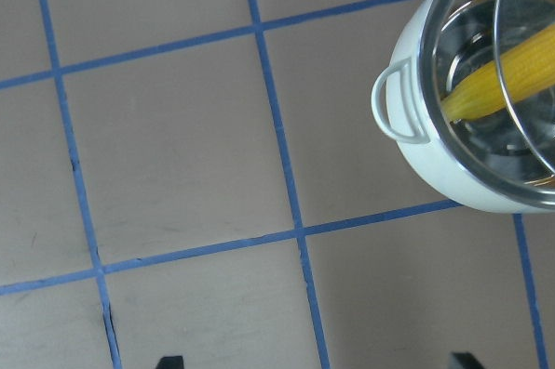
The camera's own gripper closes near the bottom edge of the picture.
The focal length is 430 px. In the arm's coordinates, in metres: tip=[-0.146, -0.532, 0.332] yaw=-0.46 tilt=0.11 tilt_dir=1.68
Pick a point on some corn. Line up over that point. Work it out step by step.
Corn: pixel (540, 63)
Where the gripper would land: (308, 256)
Gap right in the image ≈ 0.207 m
Gap up in the image ≈ 0.182 m
Image right, in the arm's axes = (cos(yaw), sin(yaw)) = (cos(-0.46), sin(-0.46)) = (0.896, -0.444)
Image up, in the arm's axes = (-sin(yaw), cos(yaw)) = (0.444, 0.896)
Move = gap right · image right + gap up · image up = 0.207 · (0.896, -0.444) + 0.182 · (0.444, 0.896) = (0.266, 0.071) m
Target = tip + move = (-0.146, -0.532) + (0.266, 0.071) = (0.120, -0.461) m
Length of the move = √(0.266² + 0.071²) = 0.275 m
Lined up already (within 0.02 m)? 0.275 ≥ 0.02, so no
